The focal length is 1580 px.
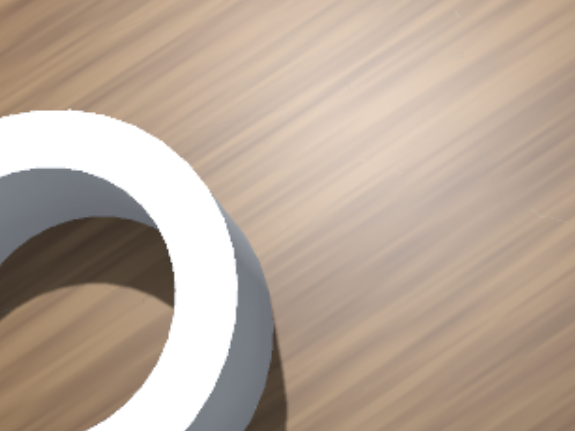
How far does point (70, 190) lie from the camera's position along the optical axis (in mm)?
459

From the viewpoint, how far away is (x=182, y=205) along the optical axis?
428 mm

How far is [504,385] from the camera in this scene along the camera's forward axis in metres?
0.446

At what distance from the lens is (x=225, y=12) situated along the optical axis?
1.626ft

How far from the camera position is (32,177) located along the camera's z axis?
1.464ft
